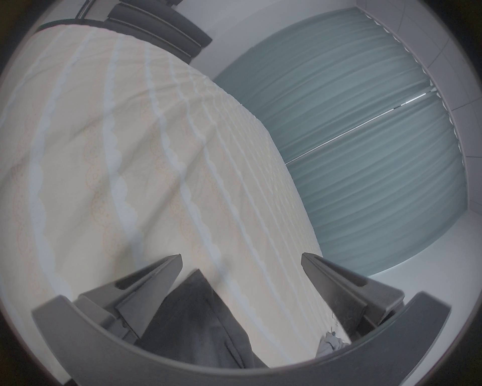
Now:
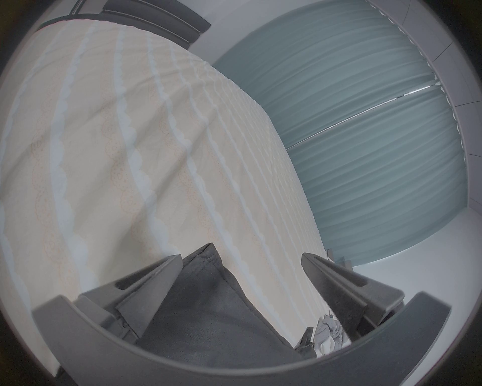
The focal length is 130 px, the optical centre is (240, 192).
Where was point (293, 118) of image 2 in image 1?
[292, 133]
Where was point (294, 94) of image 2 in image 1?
[293, 108]
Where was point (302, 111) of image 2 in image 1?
[301, 125]
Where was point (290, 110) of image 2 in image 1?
[289, 125]
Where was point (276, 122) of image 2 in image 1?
[275, 137]
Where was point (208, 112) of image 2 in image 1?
[206, 130]
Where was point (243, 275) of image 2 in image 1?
[242, 309]
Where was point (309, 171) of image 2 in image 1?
[309, 185]
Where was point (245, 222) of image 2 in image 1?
[245, 251]
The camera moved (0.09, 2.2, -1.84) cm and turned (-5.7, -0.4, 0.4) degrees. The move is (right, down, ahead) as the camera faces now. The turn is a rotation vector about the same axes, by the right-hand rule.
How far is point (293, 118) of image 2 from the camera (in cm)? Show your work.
Same point in image 1: (292, 133)
Lens distortion: too large to triangulate
Depth by eye ≈ 119.8 cm
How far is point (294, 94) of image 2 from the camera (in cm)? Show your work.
Same point in image 1: (293, 108)
Lens distortion: too large to triangulate
Depth by eye ≈ 111.7 cm
